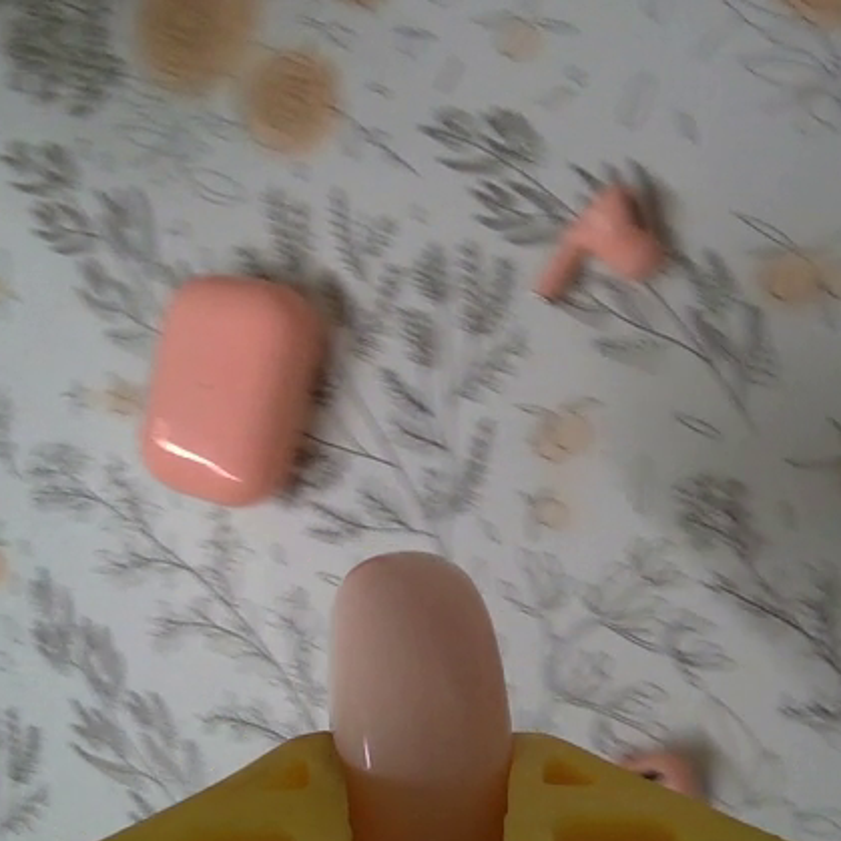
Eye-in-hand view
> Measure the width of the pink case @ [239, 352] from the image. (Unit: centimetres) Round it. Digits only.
4
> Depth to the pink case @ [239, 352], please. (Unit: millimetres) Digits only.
198
